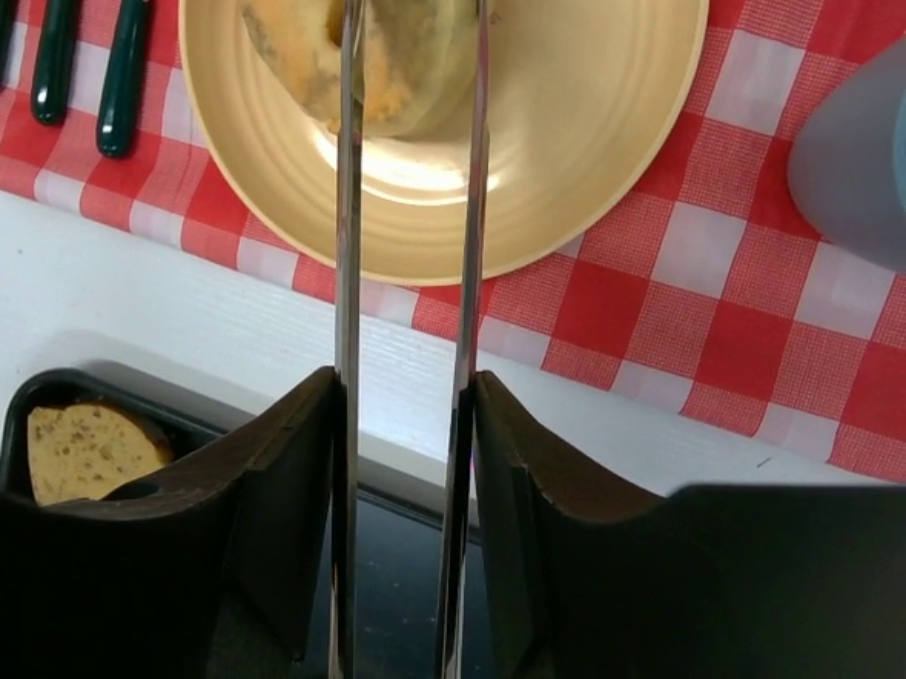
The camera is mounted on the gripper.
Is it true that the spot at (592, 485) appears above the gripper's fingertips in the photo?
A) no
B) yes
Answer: A
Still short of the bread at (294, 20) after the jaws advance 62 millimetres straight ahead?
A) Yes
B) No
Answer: A
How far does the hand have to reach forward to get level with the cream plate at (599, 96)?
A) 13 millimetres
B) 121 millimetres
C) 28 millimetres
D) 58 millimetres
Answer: B
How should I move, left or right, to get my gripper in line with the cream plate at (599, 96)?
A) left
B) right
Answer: B
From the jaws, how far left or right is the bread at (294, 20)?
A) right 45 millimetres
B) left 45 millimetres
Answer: B
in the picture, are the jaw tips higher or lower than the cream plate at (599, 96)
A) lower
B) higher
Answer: A
